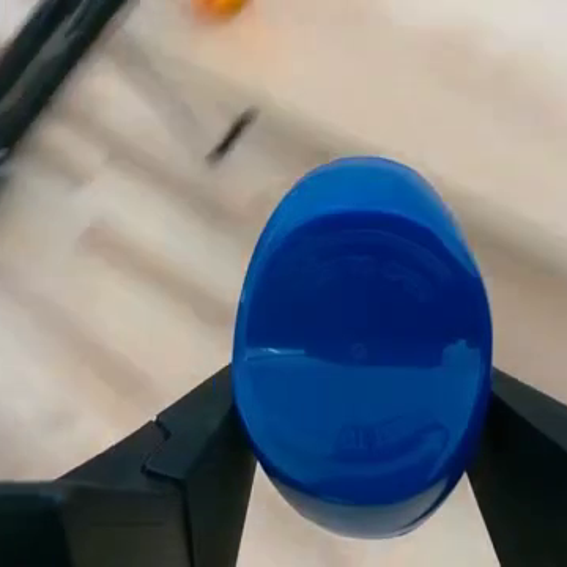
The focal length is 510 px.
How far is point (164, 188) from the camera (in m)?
0.44
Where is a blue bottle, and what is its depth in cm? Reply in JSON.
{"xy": [364, 339], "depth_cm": 7.7}
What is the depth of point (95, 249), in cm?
44.5
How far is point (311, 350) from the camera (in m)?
0.08
